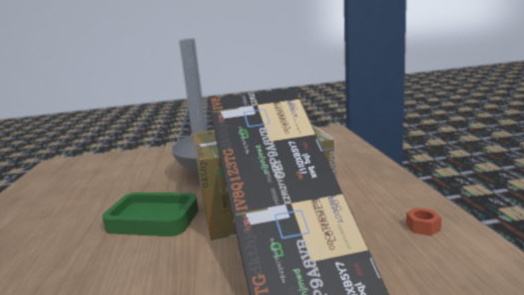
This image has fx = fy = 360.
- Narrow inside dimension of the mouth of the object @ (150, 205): 0.05 meters
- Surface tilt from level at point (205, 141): 0 deg
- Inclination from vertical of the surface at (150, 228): 0 deg
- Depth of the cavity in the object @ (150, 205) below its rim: 0.01 meters
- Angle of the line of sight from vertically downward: 71 deg
